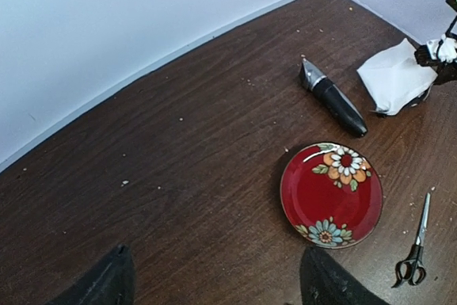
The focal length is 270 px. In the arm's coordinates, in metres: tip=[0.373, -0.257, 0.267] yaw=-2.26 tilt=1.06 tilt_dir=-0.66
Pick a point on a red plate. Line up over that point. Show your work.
Red plate: pixel (330, 186)
Spot straight below the gripper: (230, 283)
Offset right in the image ≈ 0.148 m
Offset up in the image ≈ 0.124 m
Image right, in the arm's axes = (cos(yaw), sin(yaw)) = (cos(-2.26), sin(-2.26)) = (-0.636, -0.772)
Image up, in the arm's axes = (-sin(yaw), cos(yaw)) = (0.772, -0.636)
Move = offset right · image right + offset up · image up = 0.148 · (-0.636, -0.772) + 0.124 · (0.772, -0.636) = (0.002, -0.193) m
Goal = tip + move = (0.373, -0.257) + (0.002, -0.193) = (0.375, -0.450) m
Distance to move = √(0.002² + (-0.193)²) = 0.193 m
Lined up to begin with (within 0.02 m)? 0.193 ≥ 0.02, so no
